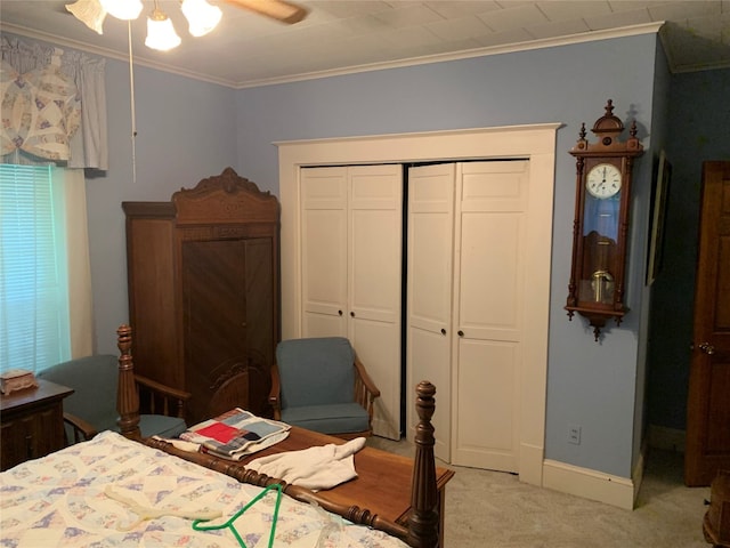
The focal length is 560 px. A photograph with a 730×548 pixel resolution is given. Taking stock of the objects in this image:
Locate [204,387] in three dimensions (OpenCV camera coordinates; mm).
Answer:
(-991, 702, 3494)

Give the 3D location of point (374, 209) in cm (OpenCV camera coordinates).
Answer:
(7, -44, 387)

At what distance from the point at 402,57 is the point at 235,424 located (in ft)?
7.70

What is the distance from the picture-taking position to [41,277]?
10.0 ft

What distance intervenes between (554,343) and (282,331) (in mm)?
2033

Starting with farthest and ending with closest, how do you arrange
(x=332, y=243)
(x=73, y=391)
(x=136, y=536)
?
1. (x=332, y=243)
2. (x=73, y=391)
3. (x=136, y=536)

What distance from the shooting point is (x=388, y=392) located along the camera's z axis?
156 inches

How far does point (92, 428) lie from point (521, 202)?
2632mm

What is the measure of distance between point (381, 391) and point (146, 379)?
156 cm

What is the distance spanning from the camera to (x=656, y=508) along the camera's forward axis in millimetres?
3104

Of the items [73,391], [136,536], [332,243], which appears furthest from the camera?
[332,243]

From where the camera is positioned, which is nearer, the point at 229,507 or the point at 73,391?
the point at 229,507

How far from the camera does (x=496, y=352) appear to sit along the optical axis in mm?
3490

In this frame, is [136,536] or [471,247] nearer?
[136,536]

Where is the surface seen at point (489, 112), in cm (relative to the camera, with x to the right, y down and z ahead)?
(73, -95, 332)

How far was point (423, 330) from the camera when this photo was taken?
12.4 feet

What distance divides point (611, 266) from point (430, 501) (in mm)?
1934

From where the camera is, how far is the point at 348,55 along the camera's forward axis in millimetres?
3420

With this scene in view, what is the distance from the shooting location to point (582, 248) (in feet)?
10.1

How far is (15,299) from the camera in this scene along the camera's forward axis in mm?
2963

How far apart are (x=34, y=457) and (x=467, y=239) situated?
2.55 m

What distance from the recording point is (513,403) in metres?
3.48
